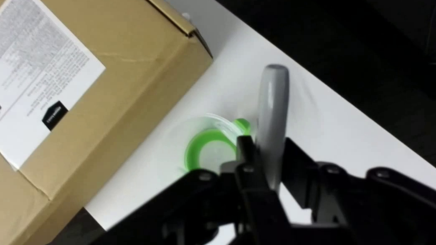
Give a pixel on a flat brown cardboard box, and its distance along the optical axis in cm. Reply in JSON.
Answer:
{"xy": [123, 95], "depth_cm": 28.4}

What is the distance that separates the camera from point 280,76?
142mm

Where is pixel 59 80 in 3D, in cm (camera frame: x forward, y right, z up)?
(29.9, -15.6, 4.1)

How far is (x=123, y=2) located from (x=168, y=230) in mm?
257

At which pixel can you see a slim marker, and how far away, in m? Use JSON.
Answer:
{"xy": [273, 109], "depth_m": 0.144}

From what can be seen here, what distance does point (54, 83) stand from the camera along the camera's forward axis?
0.984ft

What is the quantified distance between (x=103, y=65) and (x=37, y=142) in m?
0.101

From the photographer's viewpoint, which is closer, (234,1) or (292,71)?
(292,71)

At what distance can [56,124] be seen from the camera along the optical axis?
29.6cm

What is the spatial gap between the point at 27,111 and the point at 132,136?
105mm

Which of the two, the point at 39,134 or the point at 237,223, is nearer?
the point at 237,223

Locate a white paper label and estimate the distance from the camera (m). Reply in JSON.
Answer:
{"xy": [27, 71], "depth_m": 0.307}

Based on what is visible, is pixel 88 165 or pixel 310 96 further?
pixel 310 96

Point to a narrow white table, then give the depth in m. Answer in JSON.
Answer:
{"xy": [339, 142], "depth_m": 0.323}

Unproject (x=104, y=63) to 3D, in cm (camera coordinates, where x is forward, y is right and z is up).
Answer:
(29.0, -10.8, 5.6)

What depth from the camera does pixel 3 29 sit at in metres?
0.317

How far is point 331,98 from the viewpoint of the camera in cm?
32.7

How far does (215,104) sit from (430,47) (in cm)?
81.0

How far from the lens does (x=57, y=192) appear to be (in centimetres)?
29.1

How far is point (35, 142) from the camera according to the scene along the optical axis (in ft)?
0.978

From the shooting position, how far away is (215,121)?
0.973 feet
